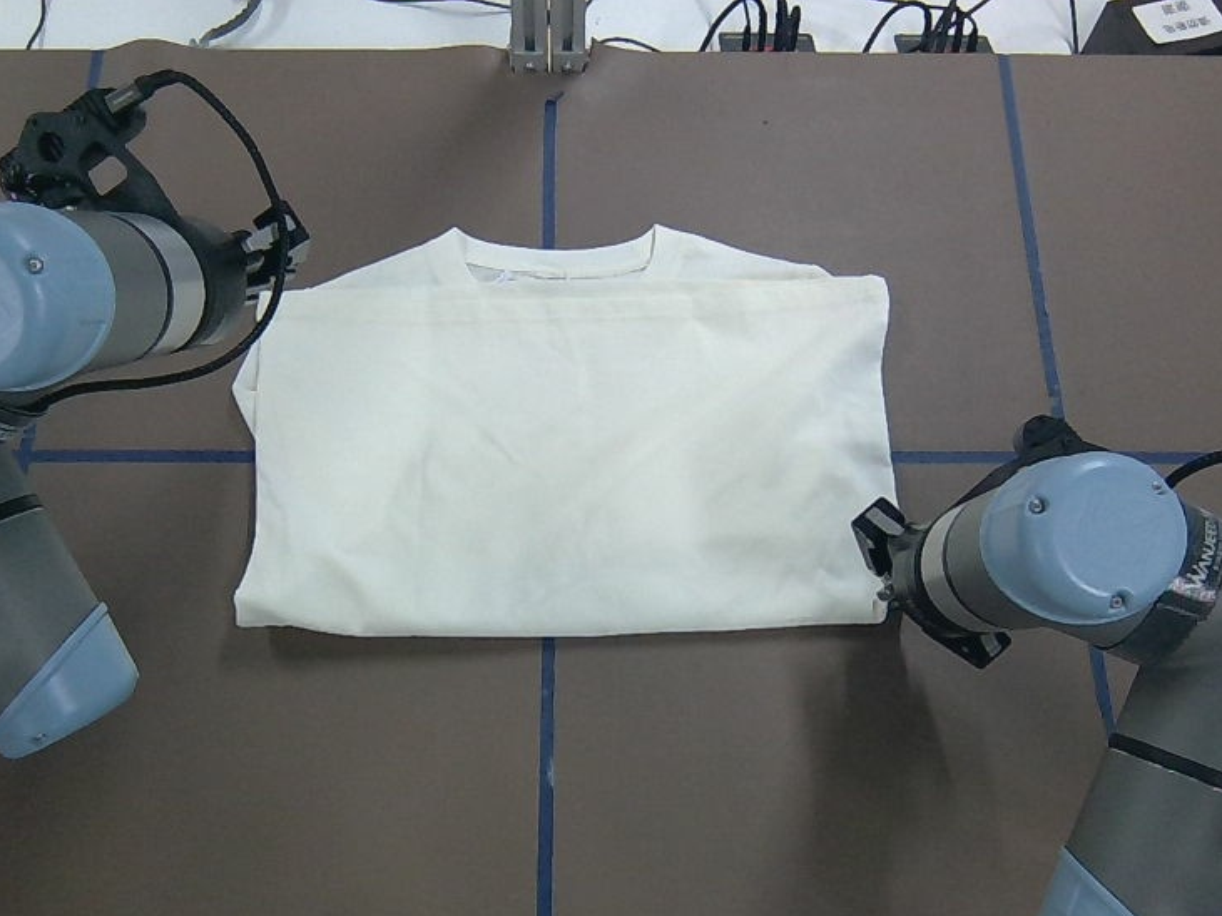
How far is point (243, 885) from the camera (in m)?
0.788
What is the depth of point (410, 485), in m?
0.864
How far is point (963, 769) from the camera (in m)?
0.818
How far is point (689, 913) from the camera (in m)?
0.783
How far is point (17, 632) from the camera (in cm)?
54.6
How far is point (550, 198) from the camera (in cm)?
98.5
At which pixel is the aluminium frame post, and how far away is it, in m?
(547, 34), 0.993 m
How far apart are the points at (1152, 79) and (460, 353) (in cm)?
66.8
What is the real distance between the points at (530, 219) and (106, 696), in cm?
58.3
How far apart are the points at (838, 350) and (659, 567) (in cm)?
23.1
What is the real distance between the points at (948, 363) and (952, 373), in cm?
0.9
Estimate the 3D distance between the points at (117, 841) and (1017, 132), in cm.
92.9
